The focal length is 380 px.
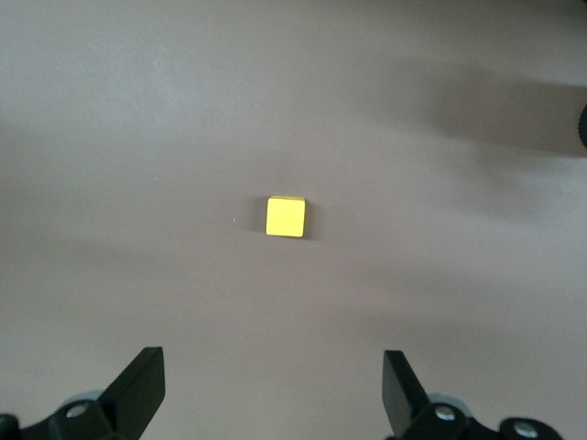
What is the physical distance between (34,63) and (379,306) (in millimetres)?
612

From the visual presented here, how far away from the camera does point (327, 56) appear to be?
51.6 cm

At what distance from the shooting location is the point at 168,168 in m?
0.548

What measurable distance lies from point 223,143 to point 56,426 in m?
0.470

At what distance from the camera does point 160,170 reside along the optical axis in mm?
549

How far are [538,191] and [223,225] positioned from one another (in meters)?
0.461

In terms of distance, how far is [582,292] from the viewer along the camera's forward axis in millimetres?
546

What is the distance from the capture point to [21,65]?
1.759 ft

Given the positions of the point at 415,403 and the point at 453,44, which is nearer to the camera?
the point at 415,403

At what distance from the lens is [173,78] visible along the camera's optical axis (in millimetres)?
529

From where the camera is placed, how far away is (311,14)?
50.9 cm

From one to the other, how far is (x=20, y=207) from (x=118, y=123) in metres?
0.200

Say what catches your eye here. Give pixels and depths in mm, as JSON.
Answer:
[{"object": "block", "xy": [285, 216], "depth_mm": 498}]

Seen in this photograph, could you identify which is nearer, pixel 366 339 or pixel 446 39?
pixel 446 39

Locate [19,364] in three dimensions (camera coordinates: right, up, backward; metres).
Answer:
(-0.440, -0.232, -0.603)

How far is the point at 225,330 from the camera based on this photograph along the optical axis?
22.82 inches

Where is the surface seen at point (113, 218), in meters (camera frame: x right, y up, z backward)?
(-0.269, 0.002, -0.562)

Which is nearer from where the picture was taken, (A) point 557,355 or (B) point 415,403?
(B) point 415,403
